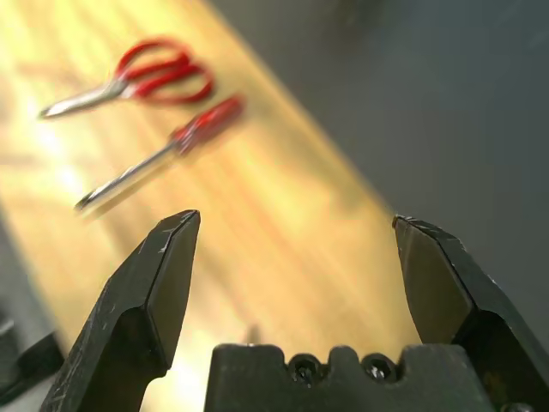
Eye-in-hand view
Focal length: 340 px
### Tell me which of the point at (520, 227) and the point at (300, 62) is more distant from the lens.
The point at (300, 62).

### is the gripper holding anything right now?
no, it's open and empty

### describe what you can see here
a pair of scissors and a screwdriver, both with red handles, lie near each other on a light wooden surface. the black fingers of a gripper are open in the foreground, with nothing between them but the wood and some dark background. the picture is a bit blurry.

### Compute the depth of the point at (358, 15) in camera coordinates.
~28.3cm.

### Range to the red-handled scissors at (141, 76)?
~33.9cm.

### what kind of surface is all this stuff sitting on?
it's a light, yellowish wooden surface, like a tabletop.

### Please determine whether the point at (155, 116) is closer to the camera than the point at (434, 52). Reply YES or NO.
NO.

